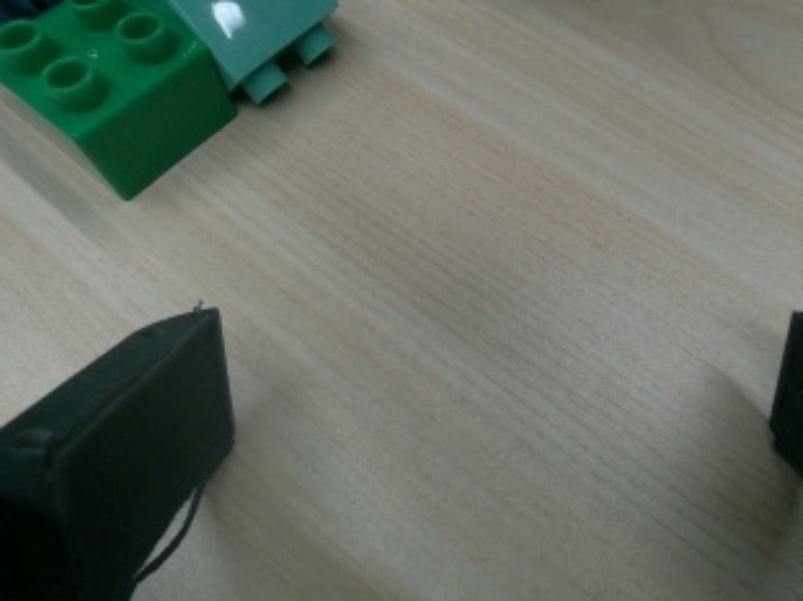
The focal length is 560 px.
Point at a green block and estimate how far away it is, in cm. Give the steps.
Position in the image: (104, 65)
Endpoints: (62, 131), (165, 19)
Size in pixels = √((165 - 62)² + (131 - 19)²) = 152 px
Actual size ≈ 2.9 cm
Depth = focal length × actual size / size in pixels = 560 × 2.9 / 152 = 10.7 cm
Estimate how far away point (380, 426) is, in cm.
9.7
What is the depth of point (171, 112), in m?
0.114
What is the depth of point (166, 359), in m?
0.067
